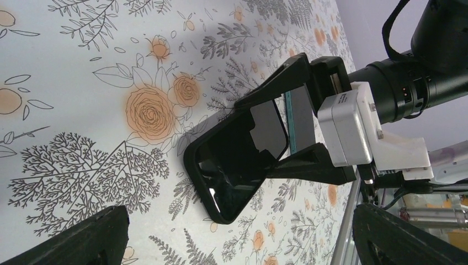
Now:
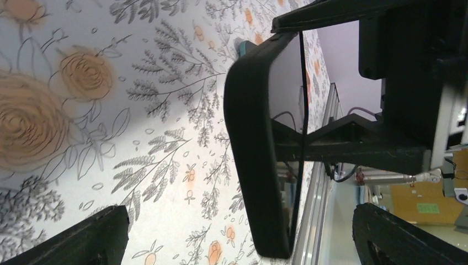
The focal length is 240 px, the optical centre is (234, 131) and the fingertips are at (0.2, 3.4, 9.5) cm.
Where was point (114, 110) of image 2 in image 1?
[199, 115]
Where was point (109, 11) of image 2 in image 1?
[200, 51]
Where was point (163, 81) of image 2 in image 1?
[228, 99]
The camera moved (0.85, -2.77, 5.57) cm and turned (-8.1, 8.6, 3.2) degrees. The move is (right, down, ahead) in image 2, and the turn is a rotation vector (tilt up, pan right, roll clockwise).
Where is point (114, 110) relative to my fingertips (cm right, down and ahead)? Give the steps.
Match in image 1: (199, 115)
Lens distortion: small
With the camera's turn undone = (199, 115) rotated by (8.1, -8.6, -3.2) degrees = (158, 82)
Parallax in x = 158 - 114 = 44 px
Pixels from centre = 158 - 234 = -76 px
Depth = (focal length * move right - pixels from centre * move ahead) / parallax = (240 * 0.85 - (-76) * 5.57) / 44 = (204 - (-423.32)) / 44 = 627.32 / 44 = 14.3 cm
Right of the camera = (x - centre x) * depth / focal length = (114 - 234) * 14.3 / 240 = -7.2 cm
Down from the camera = (y - centre y) * depth / focal length = (110 - 131) * 14.3 / 240 = -1.3 cm
From the fingertips = (right, down, depth) - fingertips = (-7.2, -1.3, 14.3) - (0.2, 3.4, 9.5) = (-7.4, -4.7, 4.8) cm
If I closed now, would that point be between the fingertips? no
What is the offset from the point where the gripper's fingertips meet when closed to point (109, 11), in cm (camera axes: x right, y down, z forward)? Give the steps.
Match in image 1: (200, 51)
Lens distortion: small
With the camera's turn undone = (200, 51) rotated by (8.1, -8.6, -3.2) degrees = (153, 11)
Parallax in x = 153 - 109 = 44 px
Pixels from centre = 153 - 234 = -81 px
Depth = (focal length * move right - pixels from centre * move ahead) / parallax = (240 * 0.85 - (-81) * 5.57) / 44 = (204 - (-451.17)) / 44 = 655.17 / 44 = 14.9 cm
Right of the camera ≈ -7.9 cm
Down from the camera ≈ -7.6 cm
From the fingertips = (right, down, depth) - fingertips = (-7.9, -7.6, 14.9) - (0.2, 3.4, 9.5) = (-8.1, -11.0, 5.4) cm
If I closed now, would that point be between the fingertips? no
